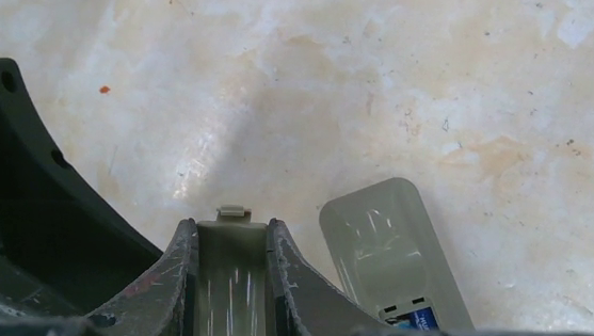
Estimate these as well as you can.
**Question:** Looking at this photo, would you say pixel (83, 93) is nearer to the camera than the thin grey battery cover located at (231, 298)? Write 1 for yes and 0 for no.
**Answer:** 0

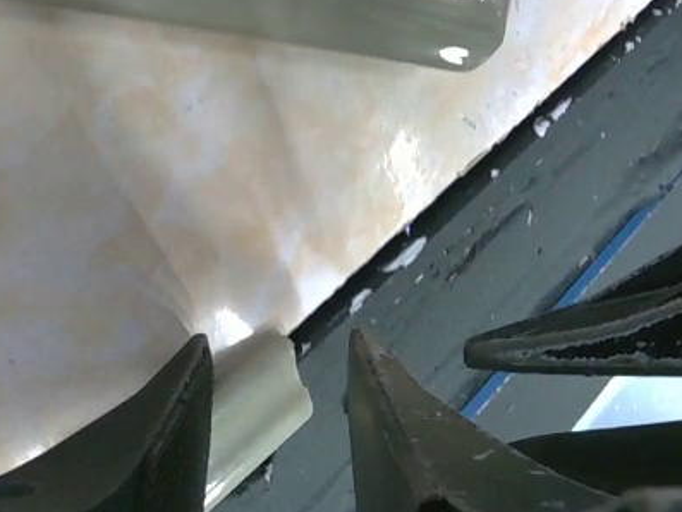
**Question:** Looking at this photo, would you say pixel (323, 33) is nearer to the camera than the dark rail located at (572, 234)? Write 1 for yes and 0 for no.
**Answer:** 1

